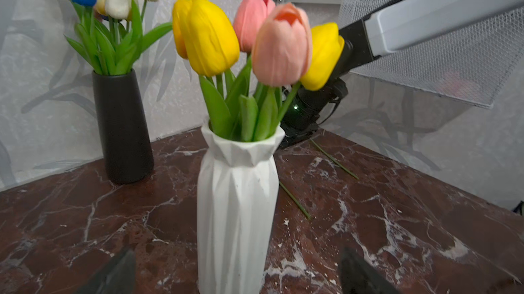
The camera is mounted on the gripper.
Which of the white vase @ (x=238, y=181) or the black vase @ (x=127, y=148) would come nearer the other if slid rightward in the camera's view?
the black vase
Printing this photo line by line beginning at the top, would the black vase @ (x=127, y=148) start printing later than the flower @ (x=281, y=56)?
yes
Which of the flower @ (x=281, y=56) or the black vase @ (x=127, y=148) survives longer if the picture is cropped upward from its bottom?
the flower
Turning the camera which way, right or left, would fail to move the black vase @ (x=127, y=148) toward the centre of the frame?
right
